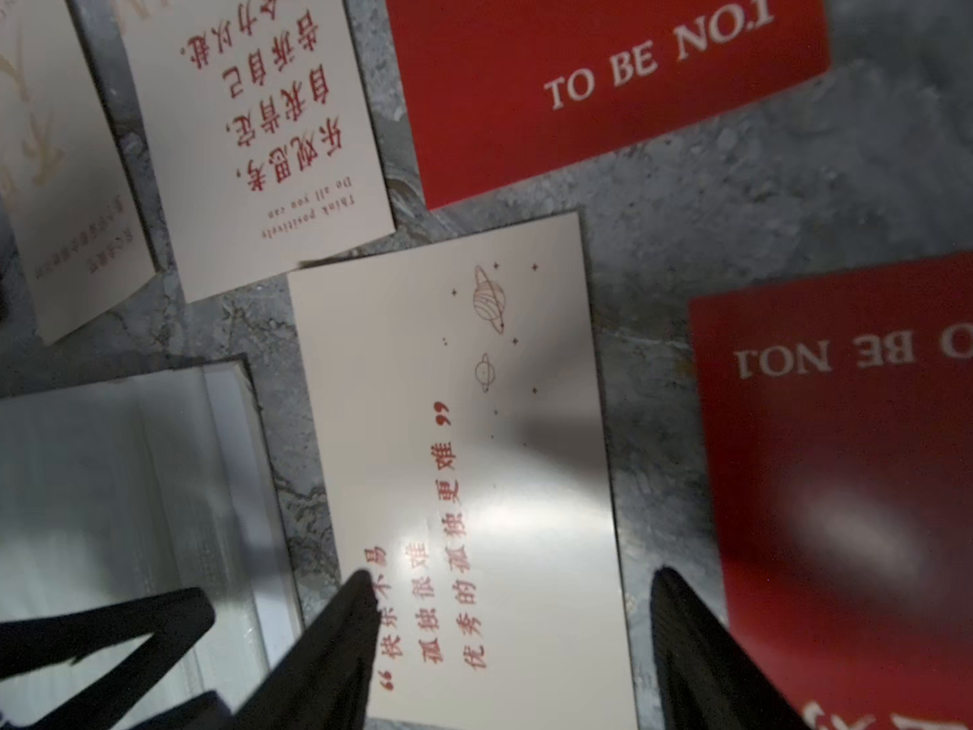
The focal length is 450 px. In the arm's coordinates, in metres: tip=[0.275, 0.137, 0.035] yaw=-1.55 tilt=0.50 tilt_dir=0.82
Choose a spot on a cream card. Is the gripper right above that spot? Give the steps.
Cream card: at (445, 333)
Where the gripper would land: (560, 528)
Offset right in the picture ≈ -0.035 m
Offset up in the picture ≈ 0.049 m
Picture right, in the arm's axes = (cos(yaw), sin(yaw)) = (cos(-1.55), sin(-1.55)) = (0.021, -1.000)
Picture up, in the arm's axes = (-sin(yaw), cos(yaw)) = (1.000, 0.021)
Move = offset right × picture right + offset up × picture up = -0.035 × (0.021, -1.000) + 0.049 × (1.000, 0.021) = (0.048, 0.036) m
New position = tip + move = (0.275, 0.137) + (0.048, 0.036) = (0.323, 0.173) m
Length of the move = √(0.048² + 0.036²) = 0.060 m
Lined up (within 0.02 m)? 0.060 ≥ 0.02, so no
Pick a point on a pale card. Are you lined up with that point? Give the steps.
Pale card: at (5, 31)
Where the gripper would land: (560, 528)
Offset right in the picture ≈ -0.246 m
Offset up in the picture ≈ 0.159 m
Picture right, in the arm's axes = (cos(yaw), sin(yaw)) = (cos(-1.55), sin(-1.55)) = (0.021, -1.000)
Picture up, in the arm's axes = (-sin(yaw), cos(yaw)) = (1.000, 0.021)
Move = offset right × picture right + offset up × picture up = -0.246 × (0.021, -1.000) + 0.159 × (1.000, 0.021) = (0.154, 0.249) m
New position = tip + move = (0.275, 0.137) + (0.154, 0.249) = (0.429, 0.386) m
Length of the move = √(0.154² + 0.249²) = 0.293 m
Lined up (within 0.02 m)? 0.293 ≥ 0.02, so no
